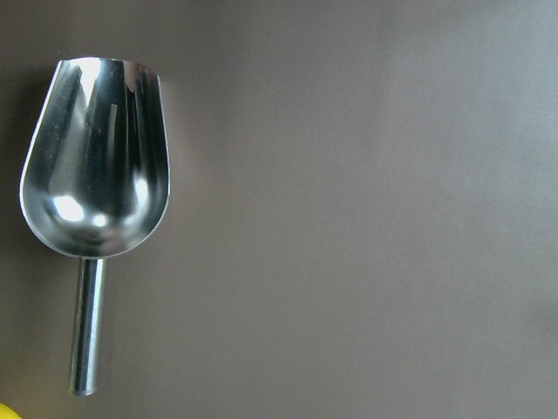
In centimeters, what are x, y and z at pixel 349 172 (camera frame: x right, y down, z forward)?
(5.9, -3.0, 34.3)

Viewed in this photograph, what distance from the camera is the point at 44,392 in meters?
0.328

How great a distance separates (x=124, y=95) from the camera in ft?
0.984

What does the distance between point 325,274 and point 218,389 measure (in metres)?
0.136

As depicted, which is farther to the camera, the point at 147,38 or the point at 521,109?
the point at 521,109

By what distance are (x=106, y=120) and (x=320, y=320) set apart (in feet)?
0.781

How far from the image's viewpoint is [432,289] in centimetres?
36.7

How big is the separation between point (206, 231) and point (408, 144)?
0.188m

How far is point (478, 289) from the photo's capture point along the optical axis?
0.374 meters

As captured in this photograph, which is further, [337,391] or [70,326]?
[337,391]

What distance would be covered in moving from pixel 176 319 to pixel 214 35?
0.758 ft

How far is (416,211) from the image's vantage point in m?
0.356

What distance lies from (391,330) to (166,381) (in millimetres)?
202

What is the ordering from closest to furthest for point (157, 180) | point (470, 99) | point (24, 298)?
point (157, 180) < point (24, 298) < point (470, 99)

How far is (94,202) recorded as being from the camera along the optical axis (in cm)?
29.6

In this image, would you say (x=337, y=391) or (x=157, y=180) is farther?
(x=337, y=391)

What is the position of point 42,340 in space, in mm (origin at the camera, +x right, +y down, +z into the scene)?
(-191, 106, 323)

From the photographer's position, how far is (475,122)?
13.94 inches

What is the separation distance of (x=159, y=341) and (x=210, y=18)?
26.4cm

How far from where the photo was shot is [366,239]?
0.352m

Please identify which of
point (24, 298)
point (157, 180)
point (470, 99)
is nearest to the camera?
point (157, 180)

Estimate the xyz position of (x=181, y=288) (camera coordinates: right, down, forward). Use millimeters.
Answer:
(-81, 66, 334)

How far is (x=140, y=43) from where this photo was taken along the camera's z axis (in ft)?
1.009
